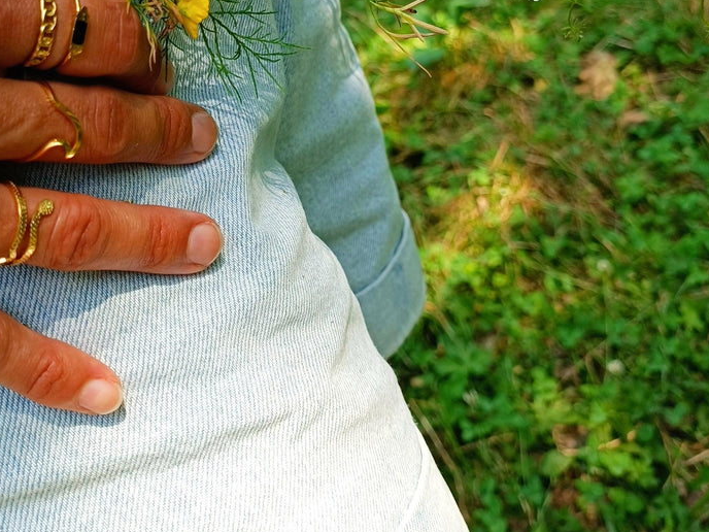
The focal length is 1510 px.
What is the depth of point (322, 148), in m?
0.553
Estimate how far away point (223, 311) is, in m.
0.411
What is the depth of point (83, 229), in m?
0.388
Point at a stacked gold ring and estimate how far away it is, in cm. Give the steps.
Position in the image: (25, 228)
Endpoints: (17, 263), (20, 188)
Span in pixels = sqrt((20 - 17)^2 + (263 - 188)^2) = 75 px
Actual span: about 1.9 cm
Depth = focal length * actual span / span in pixels = 1510 * 1.9 / 75 = 38.3 cm
